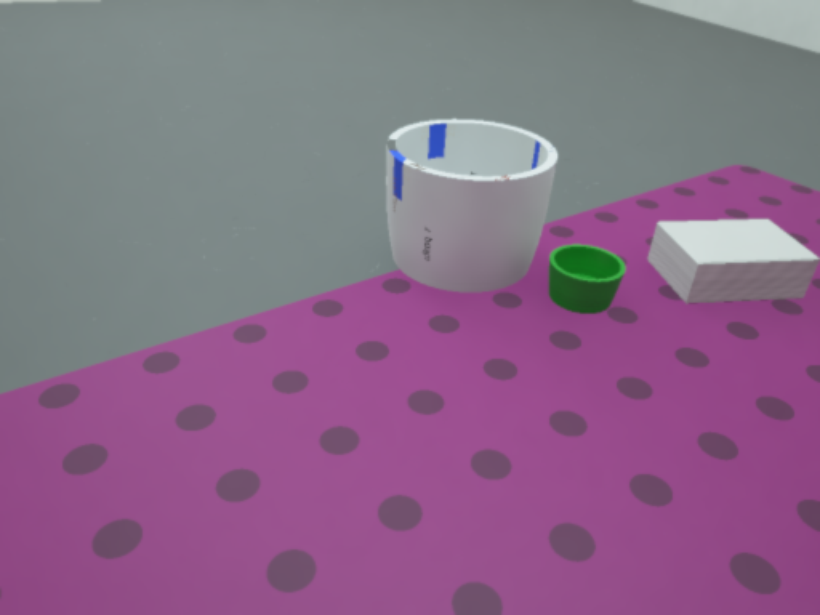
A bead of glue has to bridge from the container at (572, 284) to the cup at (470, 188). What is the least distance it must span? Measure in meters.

0.011 m

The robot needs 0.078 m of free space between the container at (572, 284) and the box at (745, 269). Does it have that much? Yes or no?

no

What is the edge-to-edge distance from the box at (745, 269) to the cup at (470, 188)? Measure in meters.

0.068 m

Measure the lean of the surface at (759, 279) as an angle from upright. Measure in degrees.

0 deg

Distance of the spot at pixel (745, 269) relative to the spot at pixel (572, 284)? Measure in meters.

0.097 m

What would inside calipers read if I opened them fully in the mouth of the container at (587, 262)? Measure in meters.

0.034 m

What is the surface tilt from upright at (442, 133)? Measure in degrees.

0 deg

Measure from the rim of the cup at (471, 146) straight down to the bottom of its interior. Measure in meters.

0.061 m

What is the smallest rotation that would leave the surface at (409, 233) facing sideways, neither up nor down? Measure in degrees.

4 deg

